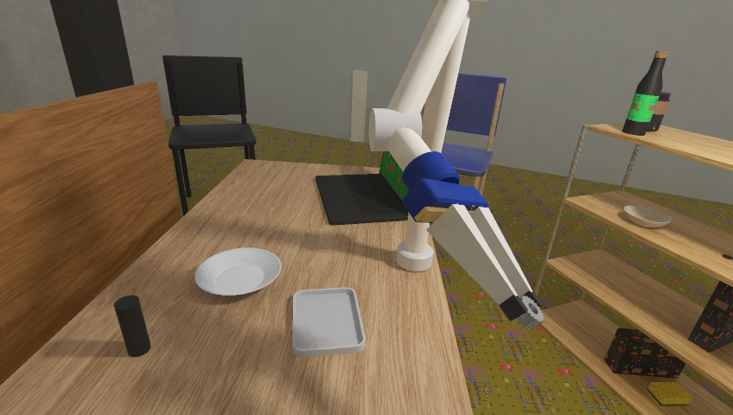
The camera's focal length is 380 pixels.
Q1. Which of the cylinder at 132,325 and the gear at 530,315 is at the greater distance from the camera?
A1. cylinder

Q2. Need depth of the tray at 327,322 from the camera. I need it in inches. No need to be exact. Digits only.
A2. 23

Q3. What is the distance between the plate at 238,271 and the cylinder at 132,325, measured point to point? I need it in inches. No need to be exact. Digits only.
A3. 9

